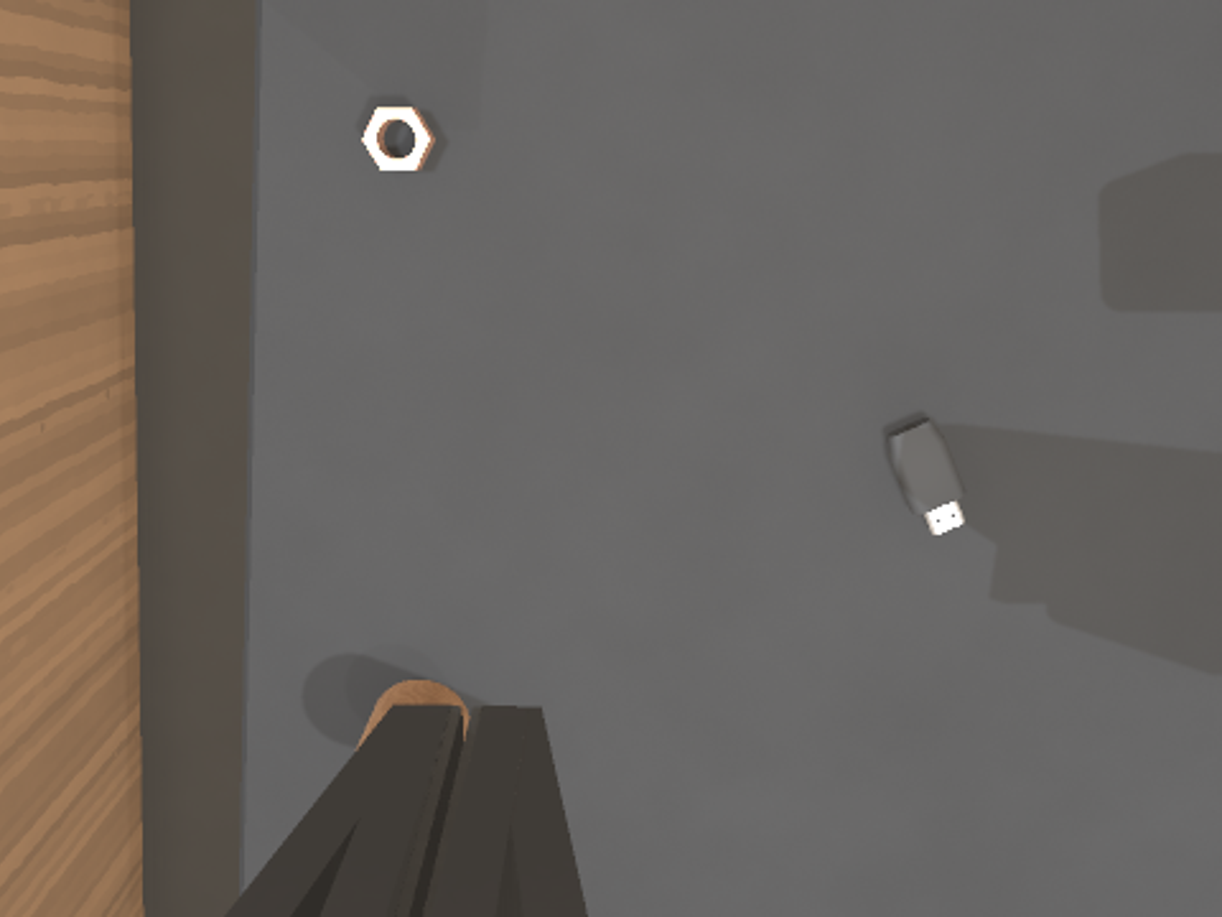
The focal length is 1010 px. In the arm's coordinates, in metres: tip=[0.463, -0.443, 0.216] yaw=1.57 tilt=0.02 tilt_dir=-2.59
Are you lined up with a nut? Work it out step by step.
Nut: pixel (378, 138)
Going straight down, the gripper lands at: (569, 358)
Gap right in the image ≈ -0.042 m
Gap up in the image ≈ 0.049 m
Image right, in the arm's axes = (cos(yaw), sin(yaw)) = (cos(1.57), sin(1.57)) = (0.001, 1.000)
Image up, in the arm's axes = (-sin(yaw), cos(yaw)) = (-1.000, 0.001)
Move = gap right · image right + gap up · image up = -0.042 · (0.001, 1.000) + 0.049 · (-1.000, 0.001) = (-0.049, -0.042) m
New position = tip + move = (0.463, -0.443) + (-0.049, -0.042) = (0.414, -0.485) m
Length of the move = √((-0.049)² + (-0.042)²) = 0.065 m
Lined up (within 0.02 m)? 0.065 ≥ 0.02, so no
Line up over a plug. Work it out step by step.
Plug: pixel (927, 475)
Going straight down, the gripper lands at: (569, 358)
Gap right in the image ≈ 0.086 m
Gap up in the image ≈ -0.025 m
Image right, in the arm's axes = (cos(yaw), sin(yaw)) = (cos(1.57), sin(1.57)) = (0.001, 1.000)
Image up, in the arm's axes = (-sin(yaw), cos(yaw)) = (-1.000, 0.001)
Move = gap right · image right + gap up · image up = 0.086 · (0.001, 1.000) + (-0.025) · (-1.000, 0.001) = (0.025, 0.086) m
New position = tip + move = (0.463, -0.443) + (0.025, 0.086) = (0.488, -0.357) m
Length of the move = √(0.025² + 0.086²) = 0.090 m
Lined up to begin with (within 0.02 m)? 0.090 ≥ 0.02, so no
